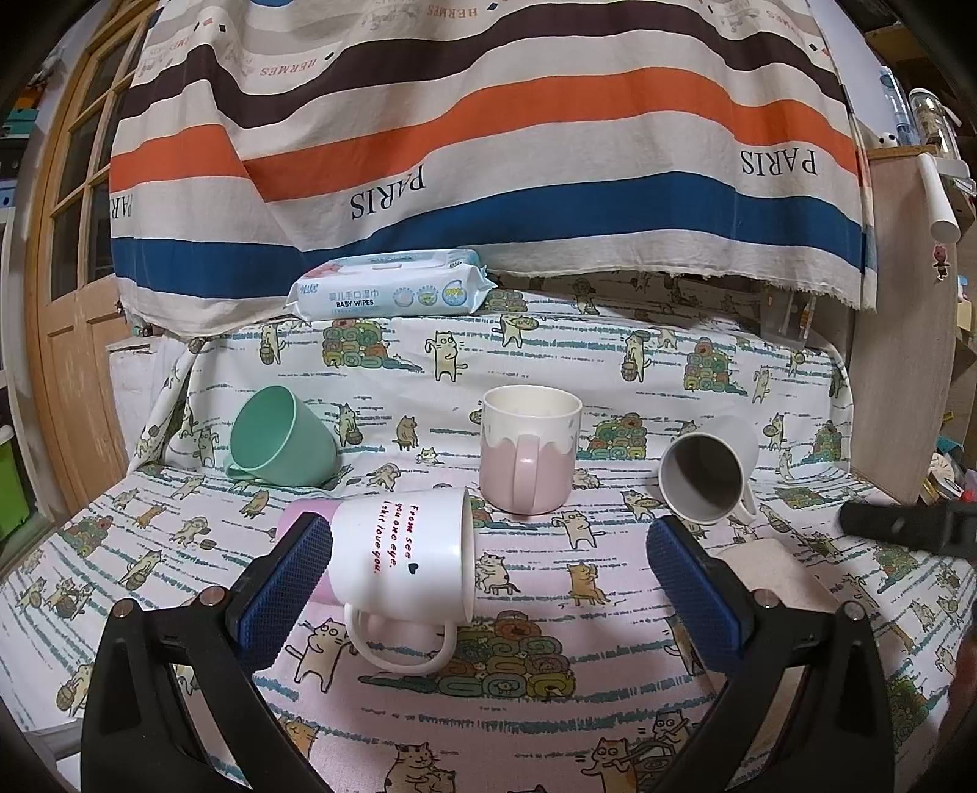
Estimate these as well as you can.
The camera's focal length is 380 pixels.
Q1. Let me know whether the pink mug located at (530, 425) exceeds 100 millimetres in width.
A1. No.

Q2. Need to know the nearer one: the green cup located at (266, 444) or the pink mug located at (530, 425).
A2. The pink mug.

